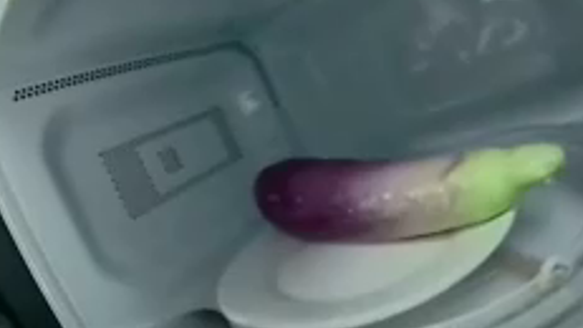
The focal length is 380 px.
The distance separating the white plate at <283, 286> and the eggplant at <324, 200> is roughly 4.4 centimetres.
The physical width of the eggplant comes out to 3.1 centimetres.
